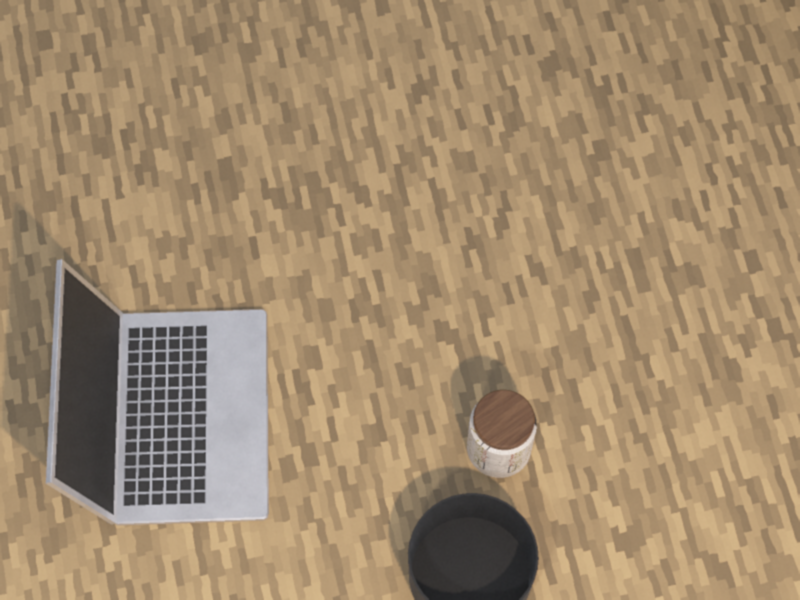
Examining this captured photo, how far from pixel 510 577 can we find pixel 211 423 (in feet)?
1.519

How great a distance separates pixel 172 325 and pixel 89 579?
0.378 meters

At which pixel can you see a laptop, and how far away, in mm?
[157, 410], 2420 mm

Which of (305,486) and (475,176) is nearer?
(305,486)

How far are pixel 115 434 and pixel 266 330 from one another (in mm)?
259

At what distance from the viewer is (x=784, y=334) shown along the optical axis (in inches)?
97.98

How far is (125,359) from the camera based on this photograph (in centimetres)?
245.2

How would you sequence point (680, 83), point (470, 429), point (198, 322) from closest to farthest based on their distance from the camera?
point (470, 429) < point (198, 322) < point (680, 83)

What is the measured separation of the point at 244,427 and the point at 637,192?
26.82 inches

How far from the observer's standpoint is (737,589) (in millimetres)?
2335

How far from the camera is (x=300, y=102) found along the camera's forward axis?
2.640 metres

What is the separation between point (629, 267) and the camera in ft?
8.302

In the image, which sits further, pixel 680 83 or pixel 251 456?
pixel 680 83

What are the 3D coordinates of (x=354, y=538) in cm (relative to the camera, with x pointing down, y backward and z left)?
(32.3, -236.0, 6.2)

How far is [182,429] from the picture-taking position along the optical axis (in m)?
2.408

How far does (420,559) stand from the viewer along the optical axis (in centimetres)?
234.5

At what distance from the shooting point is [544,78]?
8.729 feet

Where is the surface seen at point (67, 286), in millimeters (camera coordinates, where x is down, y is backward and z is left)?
(-18, -2317, 443)
